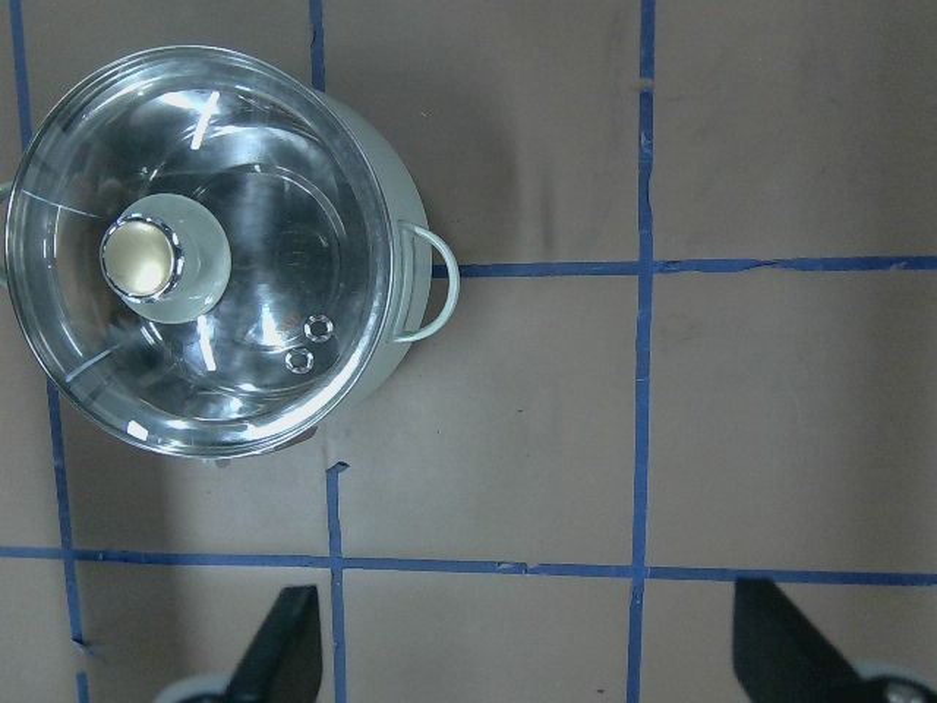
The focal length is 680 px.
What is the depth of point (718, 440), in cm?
51.4
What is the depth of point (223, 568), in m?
0.573
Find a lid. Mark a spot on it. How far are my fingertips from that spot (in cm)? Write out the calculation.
Where the fingertips would meet: pixel (521, 596), depth ~ 16.0 cm
Lid: pixel (199, 226), depth ~ 36.4 cm
Ahead = object depth - fingertip depth = 36.4 - 16.0 = 20.4 cm
Right of the fingertips ~ -15.7 cm
Down from the fingertips ~ -12.5 cm
Straight-line distance = sqrt(ahead**2 + right**2 + down**2) = sqrt(20.4**2 + (-15.7)**2 + (-12.5)**2) = 28.6 cm
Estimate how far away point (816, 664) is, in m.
0.110
